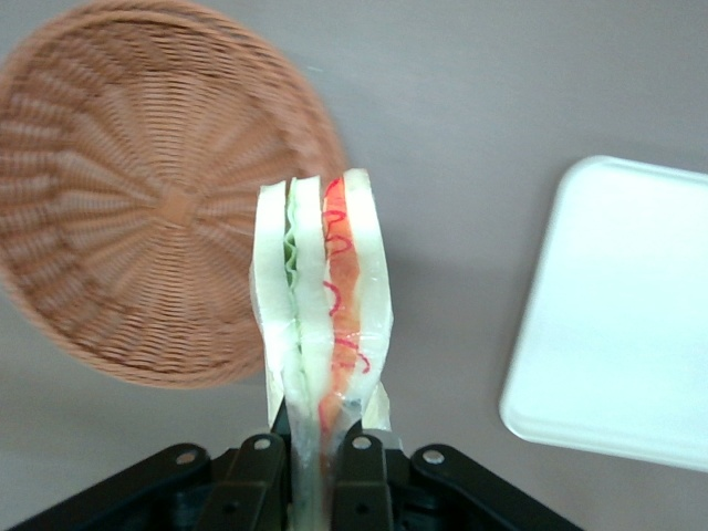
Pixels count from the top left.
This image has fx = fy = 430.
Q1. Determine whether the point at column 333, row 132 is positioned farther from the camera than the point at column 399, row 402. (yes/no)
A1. no

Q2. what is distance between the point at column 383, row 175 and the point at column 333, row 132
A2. 76 millimetres

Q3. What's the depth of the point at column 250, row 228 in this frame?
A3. 365 millimetres

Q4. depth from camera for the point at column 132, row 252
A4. 374 millimetres

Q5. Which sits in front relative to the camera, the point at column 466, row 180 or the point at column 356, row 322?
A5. the point at column 356, row 322

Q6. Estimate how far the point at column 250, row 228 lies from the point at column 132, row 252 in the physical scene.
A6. 109 millimetres

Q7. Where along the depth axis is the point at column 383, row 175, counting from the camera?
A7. 369 millimetres

